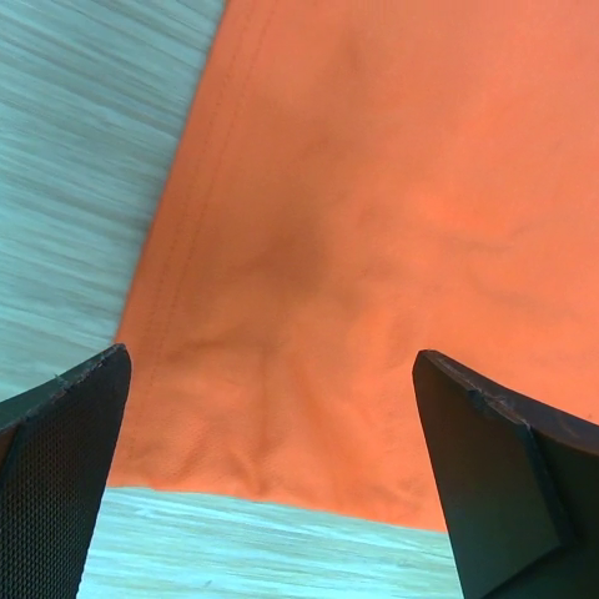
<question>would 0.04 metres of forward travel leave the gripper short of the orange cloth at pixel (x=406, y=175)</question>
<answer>yes</answer>
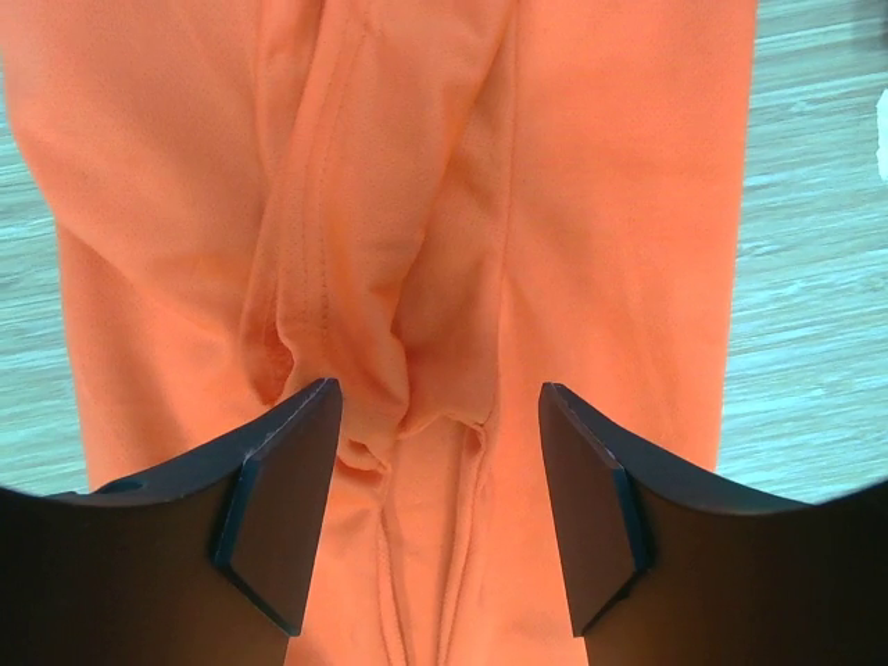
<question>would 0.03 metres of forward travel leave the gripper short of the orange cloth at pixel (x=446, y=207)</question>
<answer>yes</answer>
